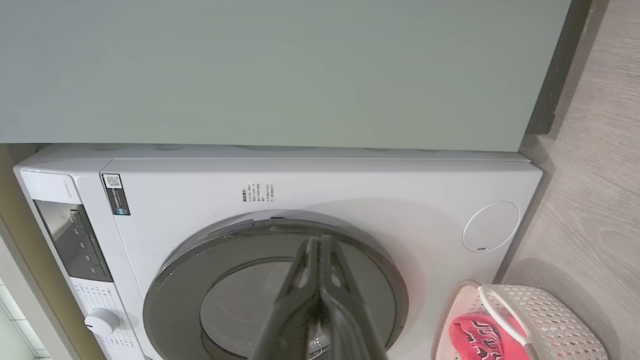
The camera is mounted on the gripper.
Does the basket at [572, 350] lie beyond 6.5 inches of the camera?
yes

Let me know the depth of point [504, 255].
62.4 centimetres

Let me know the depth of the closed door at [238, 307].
58.9 centimetres

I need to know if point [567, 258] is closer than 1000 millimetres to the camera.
yes

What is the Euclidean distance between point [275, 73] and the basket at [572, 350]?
56.5 centimetres

